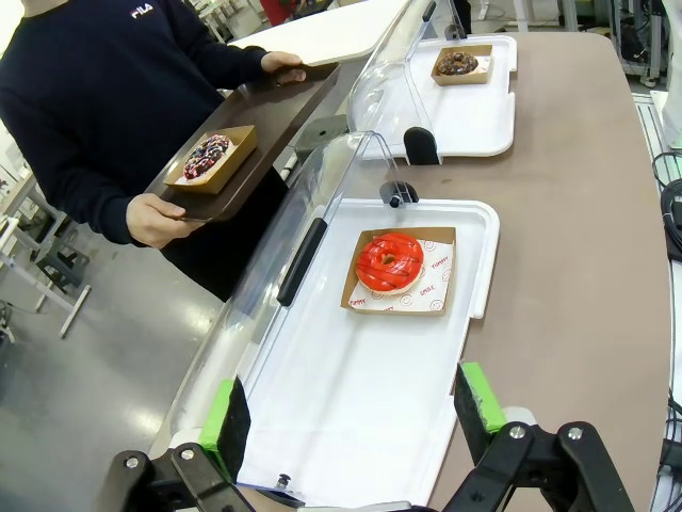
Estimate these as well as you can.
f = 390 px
> what is distance of the person at 95,96 to the camera
about 509 mm
> What depth does the camera see the boxed chocolate sprinkled donut at 208,156 at?
about 519 mm
> Relative to the camera, is the spot at 67,61 nearer than the spot at 36,224?
yes
> How far is the spot at 311,390 from where the picture was taken?
about 477 mm
> Report the depth value at the red-glazed donut at 387,262.
about 522 mm
> Are the camera and the spot at 187,213 separated by more than 200 mm?
yes
> Is the spot at 579,345 set back farther from the camera than the spot at 193,457?
yes
> Tell me the distance between the red-glazed donut at 387,262 and the person at 95,96.
about 545 mm
